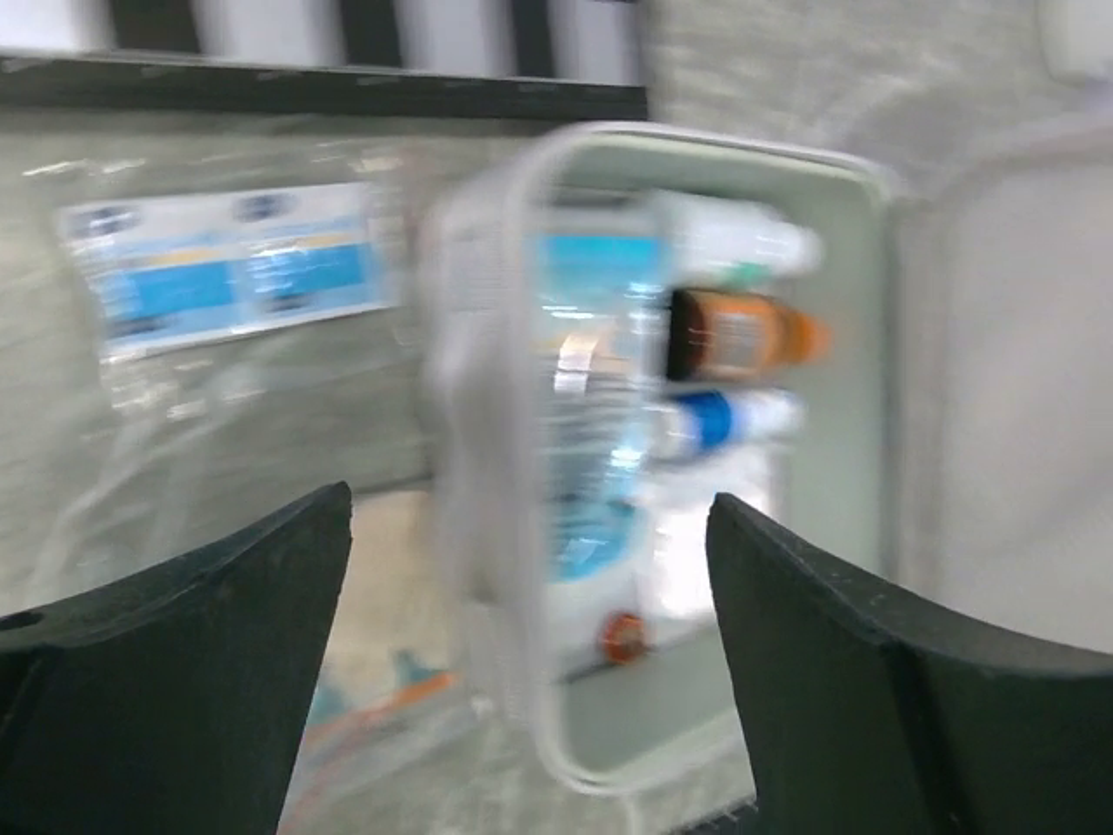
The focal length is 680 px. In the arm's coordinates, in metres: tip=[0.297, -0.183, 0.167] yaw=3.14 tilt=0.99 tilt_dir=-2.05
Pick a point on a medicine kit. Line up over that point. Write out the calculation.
Medicine kit: at (613, 273)
Spot straight below the gripper: (326, 448)
Offset right in the image ≈ 0.116 m
Offset up in the image ≈ 0.077 m
Image right, in the arm's axes = (cos(yaw), sin(yaw)) = (cos(3.14), sin(3.14)) = (-1.000, 0.002)
Image up, in the arm's axes = (-sin(yaw), cos(yaw)) = (-0.002, -1.000)
Move = offset right × image right + offset up × image up = 0.116 × (-1.000, 0.002) + 0.077 × (-0.002, -1.000) = (-0.116, -0.077) m
Target = tip + move = (0.297, -0.183) + (-0.116, -0.077) = (0.181, -0.260) m
Length of the move = √((-0.116)² + (-0.077)²) = 0.139 m
Already lined up (within 0.02 m)? 0.139 ≥ 0.02, so no
